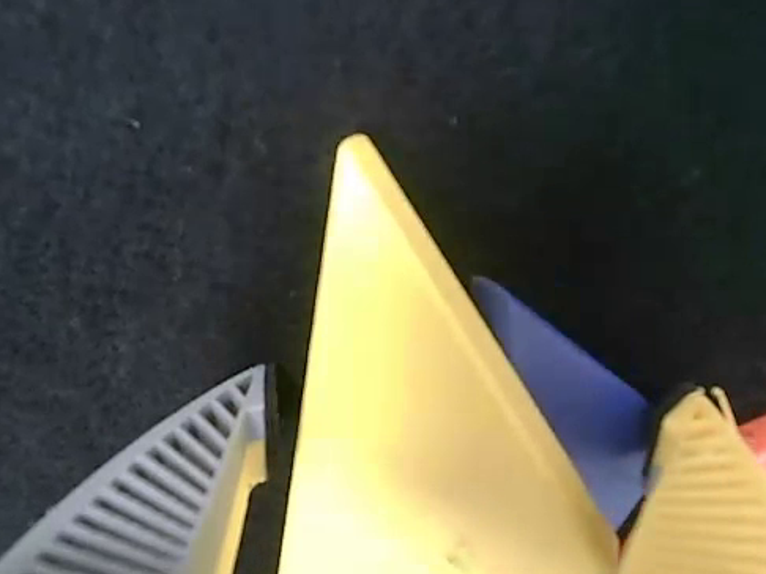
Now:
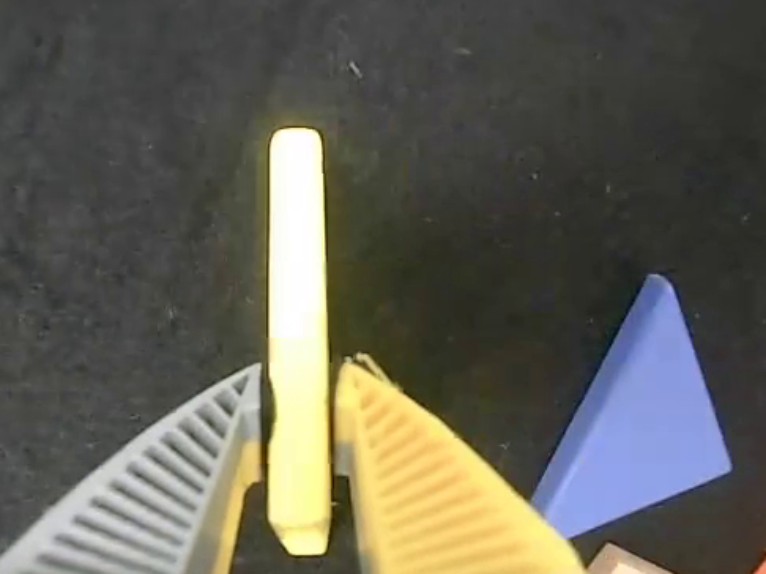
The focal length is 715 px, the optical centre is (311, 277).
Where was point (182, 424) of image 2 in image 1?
on the gripper
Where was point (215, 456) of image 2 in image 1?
on the gripper
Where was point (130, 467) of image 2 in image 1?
on the gripper
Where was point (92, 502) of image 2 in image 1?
on the gripper
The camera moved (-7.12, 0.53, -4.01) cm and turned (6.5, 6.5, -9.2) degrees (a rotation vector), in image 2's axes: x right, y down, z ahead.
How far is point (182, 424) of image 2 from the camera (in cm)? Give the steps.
Same point in image 1: it moves with the camera, so can't triangulate
Depth ≈ 10.8 cm
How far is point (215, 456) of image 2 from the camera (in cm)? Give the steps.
Same point in image 1: it moves with the camera, so can't triangulate
Depth ≈ 10.4 cm
